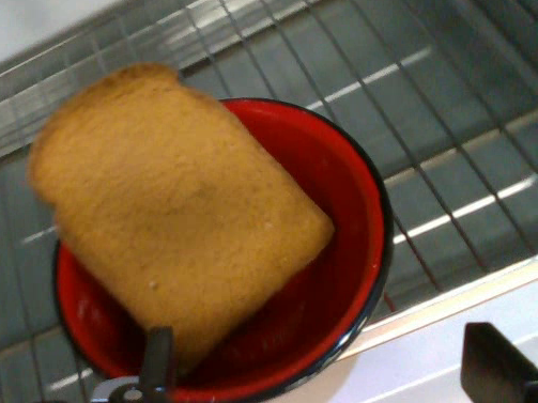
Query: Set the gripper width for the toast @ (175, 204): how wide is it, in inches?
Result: 5.3in
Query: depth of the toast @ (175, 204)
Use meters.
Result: 0.306m
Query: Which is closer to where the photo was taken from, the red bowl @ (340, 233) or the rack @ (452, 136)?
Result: the red bowl
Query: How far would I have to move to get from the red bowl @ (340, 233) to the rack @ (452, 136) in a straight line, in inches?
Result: 4.3in
